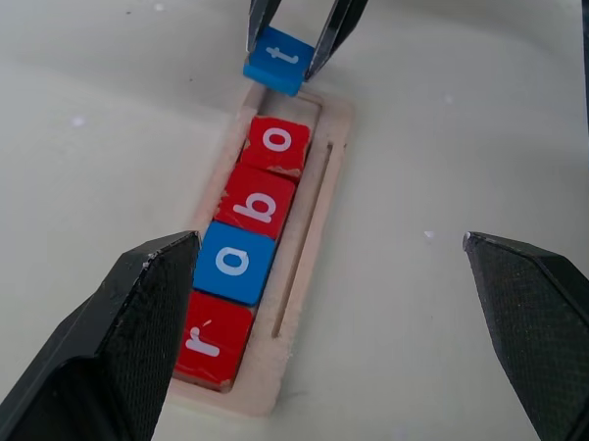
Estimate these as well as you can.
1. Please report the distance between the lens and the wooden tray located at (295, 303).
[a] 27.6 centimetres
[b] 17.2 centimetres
[b]
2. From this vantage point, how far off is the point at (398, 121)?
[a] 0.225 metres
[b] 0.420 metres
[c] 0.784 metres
[a]
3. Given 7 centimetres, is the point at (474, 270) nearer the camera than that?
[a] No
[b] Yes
[a]
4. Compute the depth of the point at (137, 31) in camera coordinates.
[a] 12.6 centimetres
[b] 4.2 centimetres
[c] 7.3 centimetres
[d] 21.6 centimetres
[d]
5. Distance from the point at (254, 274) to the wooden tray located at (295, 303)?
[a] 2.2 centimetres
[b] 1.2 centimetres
[a]
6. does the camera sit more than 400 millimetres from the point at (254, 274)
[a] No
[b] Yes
[a]
